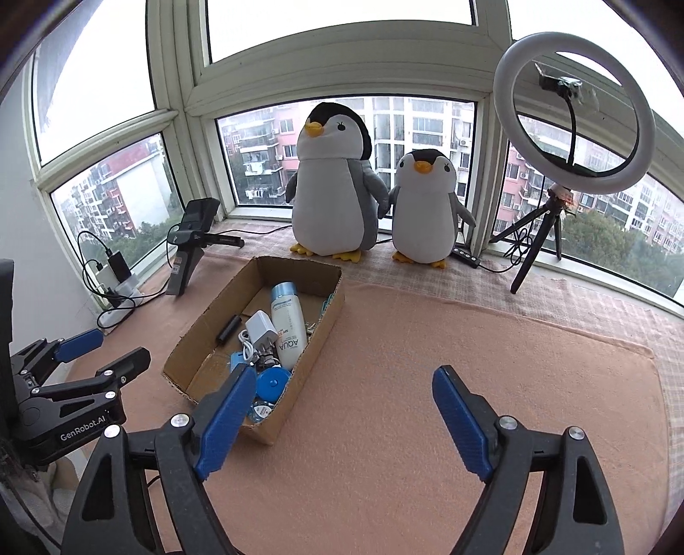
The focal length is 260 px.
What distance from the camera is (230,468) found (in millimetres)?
242

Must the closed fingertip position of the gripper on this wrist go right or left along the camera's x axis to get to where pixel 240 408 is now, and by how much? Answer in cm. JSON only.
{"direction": "left", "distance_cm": 4.2}

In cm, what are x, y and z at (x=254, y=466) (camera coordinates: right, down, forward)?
(-10.2, 19.5, 24.6)

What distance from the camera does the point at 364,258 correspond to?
522 mm

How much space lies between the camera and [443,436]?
259 mm

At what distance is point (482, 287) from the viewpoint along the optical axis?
43.6cm

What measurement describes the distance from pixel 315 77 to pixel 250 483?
636 millimetres

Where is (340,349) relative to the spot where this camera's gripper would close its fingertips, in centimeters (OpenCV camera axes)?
(-0.5, 3.7, 23.5)

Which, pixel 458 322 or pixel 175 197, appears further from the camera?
pixel 175 197

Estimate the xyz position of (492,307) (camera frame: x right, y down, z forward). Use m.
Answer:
(0.254, 0.018, 0.399)

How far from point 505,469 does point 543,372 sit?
0.354 meters

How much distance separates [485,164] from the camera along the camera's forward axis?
384 millimetres

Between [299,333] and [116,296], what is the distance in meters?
0.443

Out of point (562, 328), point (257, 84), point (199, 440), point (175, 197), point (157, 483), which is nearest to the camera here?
point (199, 440)

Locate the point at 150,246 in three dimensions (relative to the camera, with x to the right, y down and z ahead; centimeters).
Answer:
(-54.0, -14.0, 58.7)

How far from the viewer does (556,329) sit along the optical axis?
343mm

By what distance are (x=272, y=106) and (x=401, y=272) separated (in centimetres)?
48.4

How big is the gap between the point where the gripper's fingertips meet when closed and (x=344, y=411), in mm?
195

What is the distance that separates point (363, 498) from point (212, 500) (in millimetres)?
174

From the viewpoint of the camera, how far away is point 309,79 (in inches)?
14.54

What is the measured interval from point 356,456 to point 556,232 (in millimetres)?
524

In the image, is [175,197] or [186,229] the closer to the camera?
[186,229]

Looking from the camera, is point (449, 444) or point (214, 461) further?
point (449, 444)

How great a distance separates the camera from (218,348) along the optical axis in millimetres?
372

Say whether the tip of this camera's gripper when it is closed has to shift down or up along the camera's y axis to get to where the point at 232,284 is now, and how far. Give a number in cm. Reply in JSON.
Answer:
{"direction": "up", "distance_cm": 5.6}

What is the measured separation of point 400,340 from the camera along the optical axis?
36.6 cm

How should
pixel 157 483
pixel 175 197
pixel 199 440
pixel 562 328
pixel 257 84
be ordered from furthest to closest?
pixel 175 197
pixel 257 84
pixel 562 328
pixel 157 483
pixel 199 440
